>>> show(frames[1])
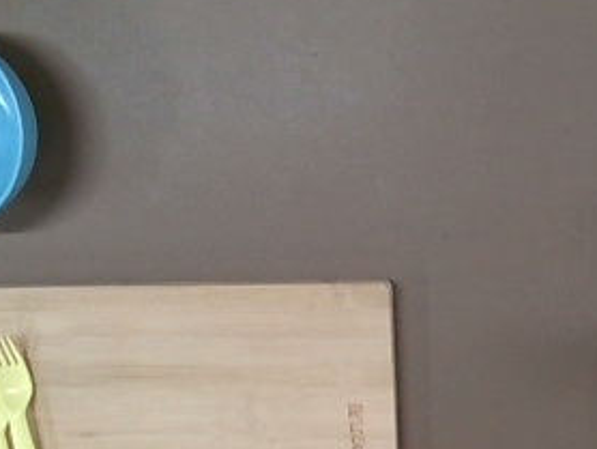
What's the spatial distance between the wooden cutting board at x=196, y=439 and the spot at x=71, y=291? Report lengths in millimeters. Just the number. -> 134
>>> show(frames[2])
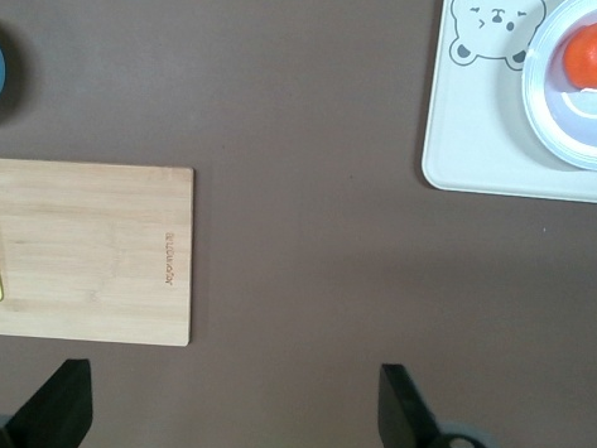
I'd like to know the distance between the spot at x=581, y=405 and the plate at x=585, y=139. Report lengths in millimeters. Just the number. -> 370
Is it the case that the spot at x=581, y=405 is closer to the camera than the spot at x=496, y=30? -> No
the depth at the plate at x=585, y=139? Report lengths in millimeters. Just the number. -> 632
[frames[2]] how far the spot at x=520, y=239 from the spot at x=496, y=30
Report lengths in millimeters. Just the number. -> 265
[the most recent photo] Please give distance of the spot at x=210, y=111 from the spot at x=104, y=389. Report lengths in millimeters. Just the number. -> 411
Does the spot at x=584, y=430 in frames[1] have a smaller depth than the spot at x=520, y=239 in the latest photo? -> Yes
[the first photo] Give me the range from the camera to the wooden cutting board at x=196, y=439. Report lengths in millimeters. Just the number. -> 595
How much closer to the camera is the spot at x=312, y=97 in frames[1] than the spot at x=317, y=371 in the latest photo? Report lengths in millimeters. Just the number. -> 122
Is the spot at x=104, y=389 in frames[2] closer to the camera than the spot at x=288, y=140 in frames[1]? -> No
